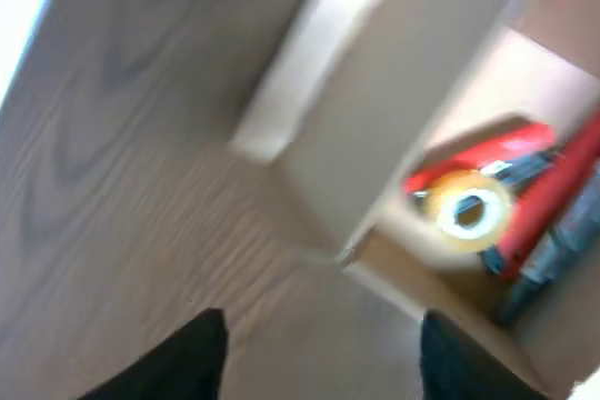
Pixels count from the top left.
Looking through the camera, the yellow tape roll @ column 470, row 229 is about 264 mm away.
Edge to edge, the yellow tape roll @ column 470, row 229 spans 59 mm.
